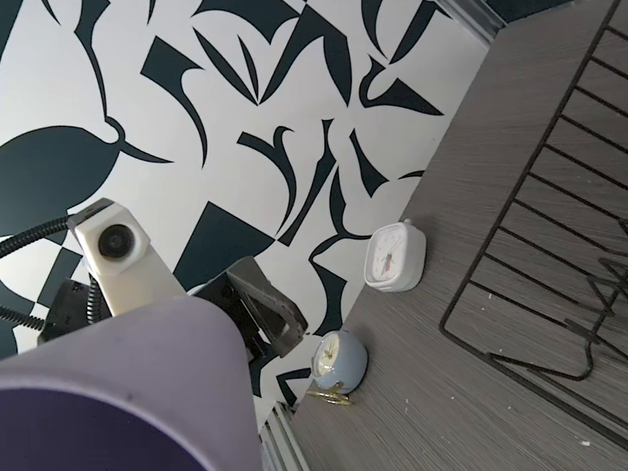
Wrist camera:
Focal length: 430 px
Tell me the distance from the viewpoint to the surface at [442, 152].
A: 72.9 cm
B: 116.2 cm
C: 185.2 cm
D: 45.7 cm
A
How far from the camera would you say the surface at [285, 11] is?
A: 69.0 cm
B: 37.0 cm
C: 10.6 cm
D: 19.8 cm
A
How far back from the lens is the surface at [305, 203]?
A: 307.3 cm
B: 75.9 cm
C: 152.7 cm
B
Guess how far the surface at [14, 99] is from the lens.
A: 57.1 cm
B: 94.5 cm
A
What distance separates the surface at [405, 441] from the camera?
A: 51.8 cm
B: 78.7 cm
A
